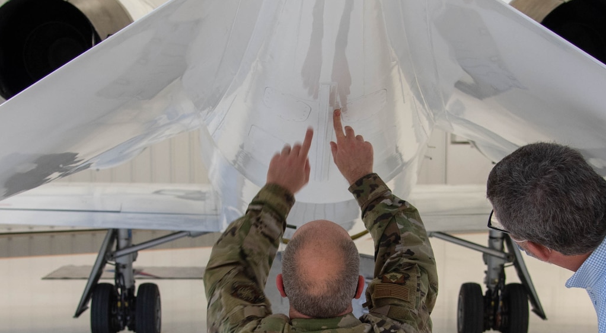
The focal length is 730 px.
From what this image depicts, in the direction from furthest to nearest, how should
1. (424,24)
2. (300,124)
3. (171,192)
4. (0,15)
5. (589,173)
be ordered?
(171,192), (0,15), (300,124), (424,24), (589,173)

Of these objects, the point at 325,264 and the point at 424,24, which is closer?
the point at 325,264

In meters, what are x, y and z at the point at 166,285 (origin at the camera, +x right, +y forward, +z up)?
(-1.68, 9.00, -1.48)

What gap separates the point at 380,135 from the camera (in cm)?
306

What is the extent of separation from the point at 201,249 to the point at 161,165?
1981 millimetres

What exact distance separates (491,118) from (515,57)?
2.23 ft

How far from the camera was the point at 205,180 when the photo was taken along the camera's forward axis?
44.8 ft

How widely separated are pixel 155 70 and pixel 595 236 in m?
1.53

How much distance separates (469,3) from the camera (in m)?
2.10

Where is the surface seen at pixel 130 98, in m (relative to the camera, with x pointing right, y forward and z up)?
(-0.61, 2.58, 0.24)

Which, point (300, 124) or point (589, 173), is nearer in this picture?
point (589, 173)

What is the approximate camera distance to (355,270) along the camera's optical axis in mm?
1908

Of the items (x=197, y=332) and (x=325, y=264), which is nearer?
(x=325, y=264)

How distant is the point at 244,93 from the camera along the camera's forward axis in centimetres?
282

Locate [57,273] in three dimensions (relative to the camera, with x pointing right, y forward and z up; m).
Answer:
(-3.21, 9.53, -1.40)

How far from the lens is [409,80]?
2778 millimetres

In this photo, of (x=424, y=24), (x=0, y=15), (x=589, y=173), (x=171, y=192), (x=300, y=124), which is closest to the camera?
(x=589, y=173)

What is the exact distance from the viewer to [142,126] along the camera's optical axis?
300 centimetres

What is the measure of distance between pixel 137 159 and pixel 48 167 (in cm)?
1074

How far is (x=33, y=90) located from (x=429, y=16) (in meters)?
1.21

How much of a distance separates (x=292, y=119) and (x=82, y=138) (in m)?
0.79

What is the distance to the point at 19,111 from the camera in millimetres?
2208

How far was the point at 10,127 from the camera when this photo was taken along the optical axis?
2.29 meters
